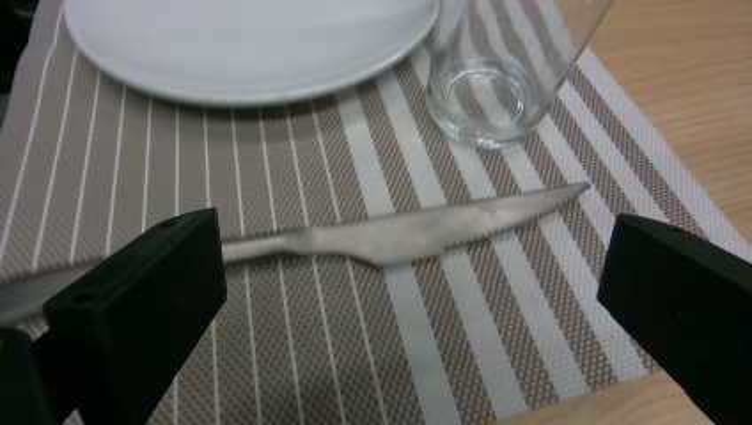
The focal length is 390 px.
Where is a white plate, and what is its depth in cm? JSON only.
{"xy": [208, 52], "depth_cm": 20.0}
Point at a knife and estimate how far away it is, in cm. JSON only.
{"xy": [408, 236], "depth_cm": 15.1}
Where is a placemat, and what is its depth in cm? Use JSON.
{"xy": [465, 337], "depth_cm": 13.6}
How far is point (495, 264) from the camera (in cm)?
15.0
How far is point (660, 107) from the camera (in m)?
0.200
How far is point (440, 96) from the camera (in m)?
0.173
